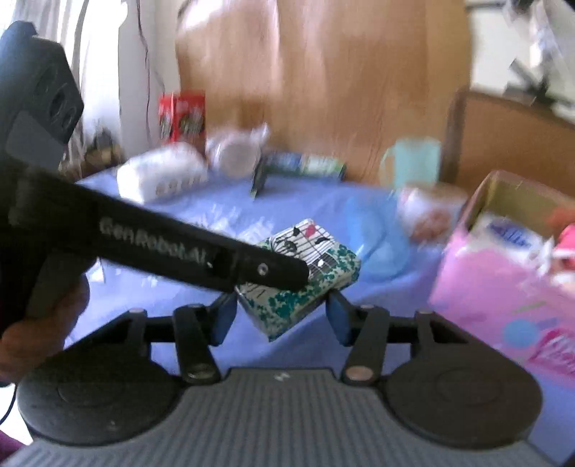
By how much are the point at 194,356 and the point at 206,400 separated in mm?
18

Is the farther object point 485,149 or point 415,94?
point 415,94

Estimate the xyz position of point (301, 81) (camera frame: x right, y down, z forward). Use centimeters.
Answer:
(4.7, -33.3, 52.9)

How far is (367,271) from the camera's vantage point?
0.736 ft

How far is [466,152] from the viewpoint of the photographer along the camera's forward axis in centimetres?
38.7

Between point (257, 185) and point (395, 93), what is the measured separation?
32.8cm

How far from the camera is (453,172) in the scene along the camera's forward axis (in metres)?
0.414

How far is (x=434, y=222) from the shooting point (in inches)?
10.45

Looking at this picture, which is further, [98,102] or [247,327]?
[98,102]

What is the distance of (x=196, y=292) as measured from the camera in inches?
8.39

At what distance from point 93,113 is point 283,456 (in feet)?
3.704

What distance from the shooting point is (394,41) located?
38.9 centimetres

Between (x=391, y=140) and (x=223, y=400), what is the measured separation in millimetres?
543

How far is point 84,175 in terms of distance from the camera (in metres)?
0.654

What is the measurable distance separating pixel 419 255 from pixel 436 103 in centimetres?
34.5

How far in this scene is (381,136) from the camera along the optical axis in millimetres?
494

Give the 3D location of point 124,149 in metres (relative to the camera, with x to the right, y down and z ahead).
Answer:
(-0.506, -0.264, 0.738)

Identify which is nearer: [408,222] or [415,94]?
[408,222]

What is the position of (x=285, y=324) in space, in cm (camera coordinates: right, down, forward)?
(0.2, 4.0, 11.0)

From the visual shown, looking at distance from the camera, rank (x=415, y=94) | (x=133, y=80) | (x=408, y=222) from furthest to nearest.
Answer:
(x=133, y=80) > (x=415, y=94) > (x=408, y=222)

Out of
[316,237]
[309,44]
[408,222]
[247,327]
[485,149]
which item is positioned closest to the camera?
[316,237]

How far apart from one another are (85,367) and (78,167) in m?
0.864

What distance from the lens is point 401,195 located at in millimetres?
307
